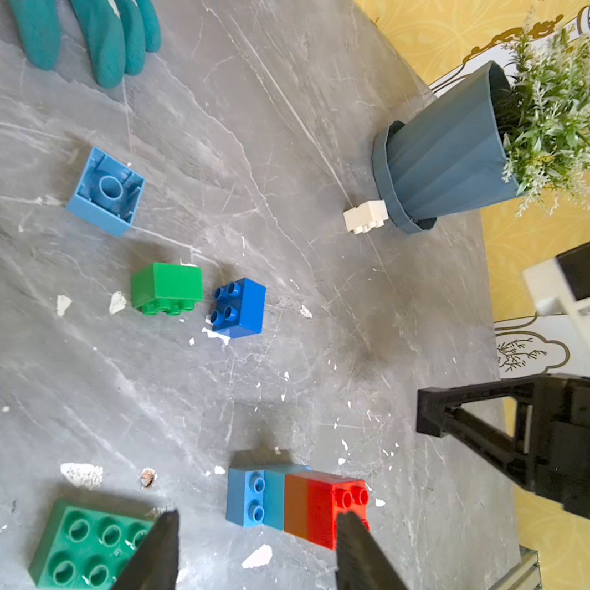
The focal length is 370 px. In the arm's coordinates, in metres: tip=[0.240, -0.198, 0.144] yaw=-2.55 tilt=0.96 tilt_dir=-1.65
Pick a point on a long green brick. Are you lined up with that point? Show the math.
Long green brick: pixel (87, 543)
Spot straight below the gripper: (81, 472)
Offset right in the picture ~ 0.000 m
Offset up in the picture ~ -0.027 m
Picture right, in the arm's axes = (cos(yaw), sin(yaw)) = (cos(-2.55), sin(-2.55)) = (-0.830, -0.558)
Picture up, in the arm's axes = (-sin(yaw), cos(yaw)) = (0.558, -0.830)
Move = offset right * picture right + offset up * picture up = 0.000 * (-0.830, -0.558) + (-0.027) * (0.558, -0.830) = (-0.015, 0.022) m
Goal = tip + move = (0.240, -0.198) + (-0.015, 0.022) = (0.225, -0.176) m
Distance to move = sqrt((-0.015)**2 + 0.022**2) = 0.027 m
Lined up (within 0.02 m)? 0.027 >= 0.02, so no
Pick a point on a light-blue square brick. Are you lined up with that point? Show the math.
Light-blue square brick: pixel (106, 190)
Spot straight below the gripper: (81, 472)
Offset right in the picture ~ -0.004 m
Offset up in the picture ~ 0.144 m
Picture right, in the arm's axes = (cos(yaw), sin(yaw)) = (cos(-2.55), sin(-2.55)) = (-0.830, -0.558)
Picture up, in the arm's axes = (-sin(yaw), cos(yaw)) = (0.558, -0.830)
Move = offset right * picture right + offset up * picture up = -0.004 * (-0.830, -0.558) + 0.144 * (0.558, -0.830) = (0.084, -0.117) m
Goal = tip + move = (0.240, -0.198) + (0.084, -0.117) = (0.324, -0.315) m
Distance to move = sqrt(0.084**2 + (-0.117)**2) = 0.144 m
Lined up (within 0.02 m)? 0.144 >= 0.02, so no
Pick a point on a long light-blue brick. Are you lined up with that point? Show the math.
Long light-blue brick: pixel (256, 497)
Spot straight below the gripper: (81, 472)
Offset right in the picture ~ 0.104 m
Offset up in the picture ~ -0.022 m
Picture right, in the arm's axes = (cos(yaw), sin(yaw)) = (cos(-2.55), sin(-2.55)) = (-0.830, -0.558)
Picture up, in the arm's axes = (-sin(yaw), cos(yaw)) = (0.558, -0.830)
Move = offset right * picture right + offset up * picture up = 0.104 * (-0.830, -0.558) + (-0.022) * (0.558, -0.830) = (-0.099, -0.040) m
Goal = tip + move = (0.240, -0.198) + (-0.099, -0.040) = (0.141, -0.238) m
Distance to move = sqrt((-0.099)**2 + (-0.040)**2) = 0.107 m
Lined up (within 0.02 m)? 0.107 >= 0.02, so no
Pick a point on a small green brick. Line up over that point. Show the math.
Small green brick: pixel (167, 287)
Spot straight below the gripper: (81, 472)
Offset right in the picture ~ 0.027 m
Offset up in the picture ~ 0.093 m
Picture right, in the arm's axes = (cos(yaw), sin(yaw)) = (cos(-2.55), sin(-2.55)) = (-0.830, -0.558)
Picture up, in the arm's axes = (-sin(yaw), cos(yaw)) = (0.558, -0.830)
Move = offset right * picture right + offset up * picture up = 0.027 * (-0.830, -0.558) + 0.093 * (0.558, -0.830) = (0.029, -0.092) m
Goal = tip + move = (0.240, -0.198) + (0.029, -0.092) = (0.269, -0.290) m
Distance to move = sqrt(0.029**2 + (-0.092)**2) = 0.096 m
Already lined up (within 0.02 m)? 0.096 >= 0.02, so no
